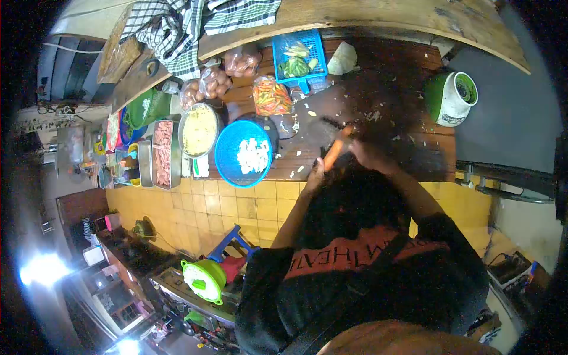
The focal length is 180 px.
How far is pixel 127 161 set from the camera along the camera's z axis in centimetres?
84.4

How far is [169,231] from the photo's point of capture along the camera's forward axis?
203.1cm

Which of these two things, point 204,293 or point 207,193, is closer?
point 204,293

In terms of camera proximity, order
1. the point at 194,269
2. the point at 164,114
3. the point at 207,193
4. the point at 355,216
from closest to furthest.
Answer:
the point at 355,216, the point at 164,114, the point at 194,269, the point at 207,193

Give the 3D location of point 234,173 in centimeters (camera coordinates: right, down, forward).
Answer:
(-21.3, -1.9, 68.2)

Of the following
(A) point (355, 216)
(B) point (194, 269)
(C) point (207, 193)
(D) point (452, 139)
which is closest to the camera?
(A) point (355, 216)

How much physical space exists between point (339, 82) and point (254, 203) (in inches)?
48.53

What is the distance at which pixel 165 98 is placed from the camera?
2.355 ft

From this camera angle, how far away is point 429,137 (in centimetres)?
51.6

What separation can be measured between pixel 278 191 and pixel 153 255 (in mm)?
1889

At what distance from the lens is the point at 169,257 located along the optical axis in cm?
178.0

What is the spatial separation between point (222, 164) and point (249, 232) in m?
1.148

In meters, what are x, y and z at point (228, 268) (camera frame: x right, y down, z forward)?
(-0.456, 0.673, 1.189)

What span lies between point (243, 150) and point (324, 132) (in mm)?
318

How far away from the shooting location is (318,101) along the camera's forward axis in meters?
0.606

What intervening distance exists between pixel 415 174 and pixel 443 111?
0.822 feet

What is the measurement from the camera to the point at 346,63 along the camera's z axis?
51.9 centimetres

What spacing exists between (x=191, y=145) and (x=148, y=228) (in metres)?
2.383

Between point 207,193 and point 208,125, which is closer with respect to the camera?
point 208,125

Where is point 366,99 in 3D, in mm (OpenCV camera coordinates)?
(267, -278, 559)

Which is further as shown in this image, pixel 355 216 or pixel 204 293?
pixel 204 293

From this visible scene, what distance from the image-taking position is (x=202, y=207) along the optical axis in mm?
1723

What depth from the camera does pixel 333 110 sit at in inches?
23.32
